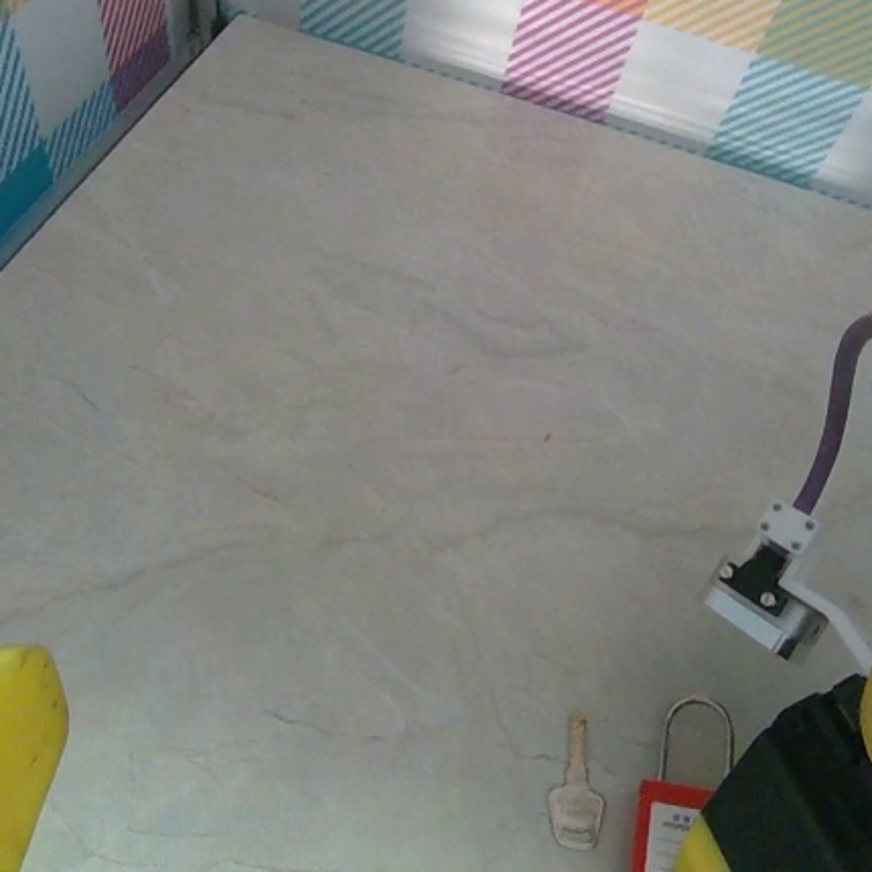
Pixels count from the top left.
Input: Please give the three-axis offset from the jaws to the key located at (574, 808).
Output: 4.8 cm to the right / 22.6 cm down / 14.9 cm forward.
